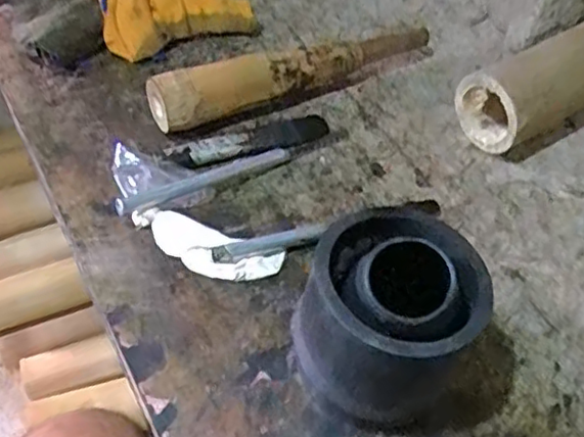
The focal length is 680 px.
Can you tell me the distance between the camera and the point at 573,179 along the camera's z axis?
0.60 metres

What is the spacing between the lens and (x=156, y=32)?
648 mm

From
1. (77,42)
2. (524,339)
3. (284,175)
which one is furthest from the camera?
(77,42)

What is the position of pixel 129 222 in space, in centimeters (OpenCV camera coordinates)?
(-12.5, 0.3, 51.4)

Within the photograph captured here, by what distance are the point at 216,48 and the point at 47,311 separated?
507mm

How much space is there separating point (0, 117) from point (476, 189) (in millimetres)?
1066

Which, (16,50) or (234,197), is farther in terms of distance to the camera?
(16,50)

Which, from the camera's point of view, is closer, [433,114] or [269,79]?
[269,79]

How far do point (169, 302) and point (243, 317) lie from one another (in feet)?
0.18

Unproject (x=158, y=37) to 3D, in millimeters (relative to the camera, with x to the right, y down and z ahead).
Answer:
(-129, -175, 647)

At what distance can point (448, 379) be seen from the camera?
459 millimetres

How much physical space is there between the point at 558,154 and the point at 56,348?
72.9 cm

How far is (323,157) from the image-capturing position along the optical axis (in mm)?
585

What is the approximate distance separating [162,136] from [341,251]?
24.7cm

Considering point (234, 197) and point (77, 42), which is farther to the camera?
point (77, 42)

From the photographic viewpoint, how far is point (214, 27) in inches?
26.53

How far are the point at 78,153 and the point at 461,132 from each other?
345mm

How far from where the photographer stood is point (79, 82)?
608 mm

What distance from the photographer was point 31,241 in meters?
1.00

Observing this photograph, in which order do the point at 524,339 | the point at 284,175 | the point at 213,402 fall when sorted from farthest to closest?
1. the point at 284,175
2. the point at 524,339
3. the point at 213,402

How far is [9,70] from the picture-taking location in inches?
24.14

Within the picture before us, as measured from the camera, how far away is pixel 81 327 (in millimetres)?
977

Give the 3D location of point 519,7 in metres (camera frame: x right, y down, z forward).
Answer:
(0.223, -0.208, 0.673)
